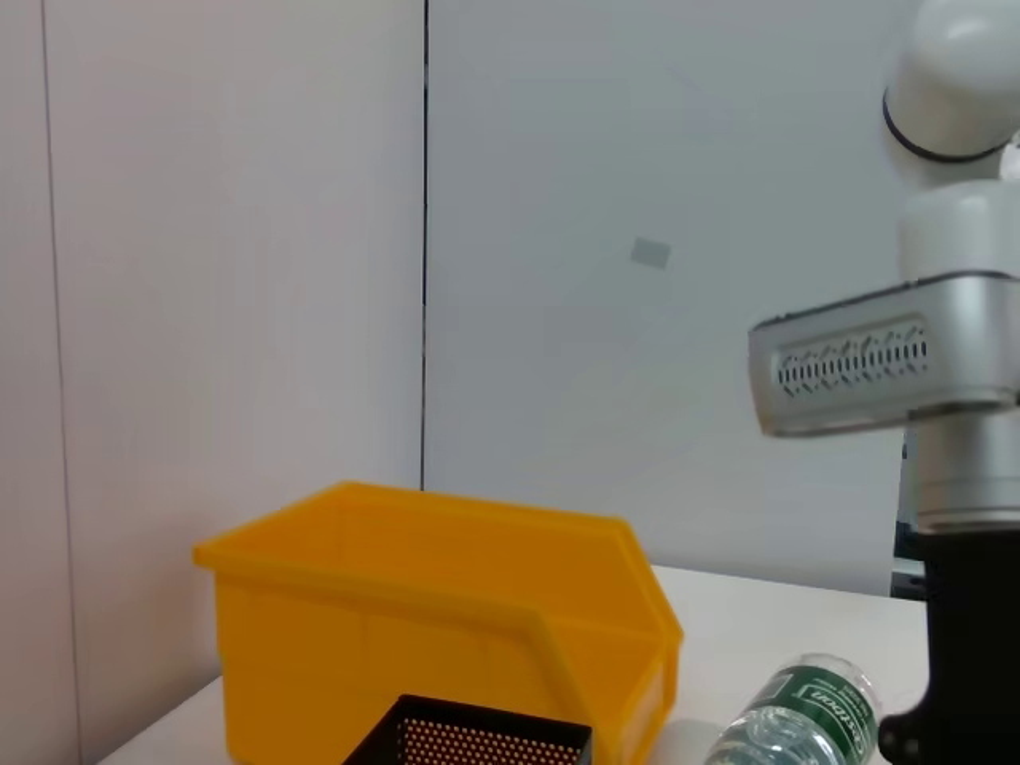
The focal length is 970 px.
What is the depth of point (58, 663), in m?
0.501
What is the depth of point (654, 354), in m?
0.807
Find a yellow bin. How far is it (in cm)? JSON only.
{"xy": [432, 623], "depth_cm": 43.5}
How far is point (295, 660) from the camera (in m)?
0.471
